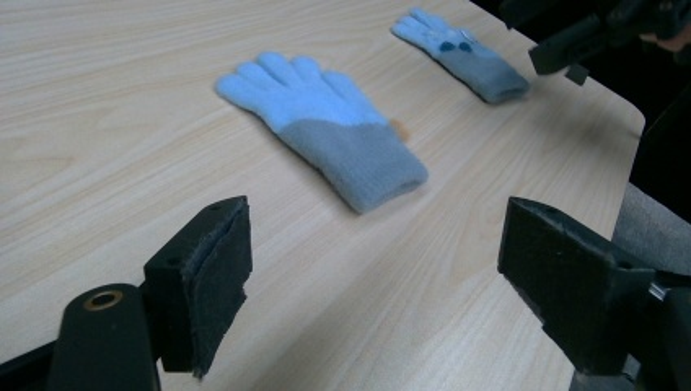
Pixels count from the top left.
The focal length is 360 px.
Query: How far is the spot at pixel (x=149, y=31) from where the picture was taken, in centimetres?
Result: ~23.0 cm
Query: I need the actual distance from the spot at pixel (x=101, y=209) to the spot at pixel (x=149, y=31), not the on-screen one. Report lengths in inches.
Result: ~5.5 in
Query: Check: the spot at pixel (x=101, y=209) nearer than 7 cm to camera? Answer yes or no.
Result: no
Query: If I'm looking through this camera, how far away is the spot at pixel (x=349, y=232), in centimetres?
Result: ~18.0 cm
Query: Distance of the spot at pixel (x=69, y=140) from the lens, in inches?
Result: ~6.6 in
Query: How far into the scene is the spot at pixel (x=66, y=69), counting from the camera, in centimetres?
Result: ~19.2 cm
